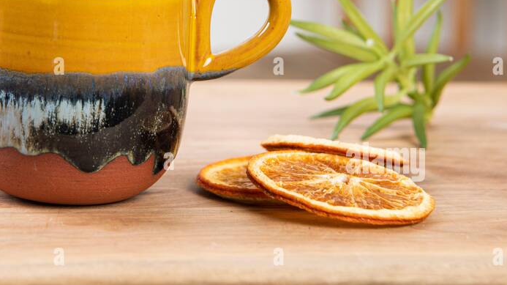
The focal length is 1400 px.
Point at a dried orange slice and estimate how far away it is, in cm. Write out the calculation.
Location: (340, 187)
Edge pixels: (246, 166), (433, 209)
Apparent size = √((433 − 246)² + (209 − 166)²) = 192 px
Physical size ≈ 7.5 cm
Distance = focal length × physical size / apparent size = 1400 × 7.5 / 192 = 54.7 cm
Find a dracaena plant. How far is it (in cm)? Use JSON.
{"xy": [385, 60], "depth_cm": 67.9}
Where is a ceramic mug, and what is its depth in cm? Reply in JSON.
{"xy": [89, 73], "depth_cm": 52.4}
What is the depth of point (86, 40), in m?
0.523
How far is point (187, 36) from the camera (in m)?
0.554
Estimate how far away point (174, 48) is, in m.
0.545
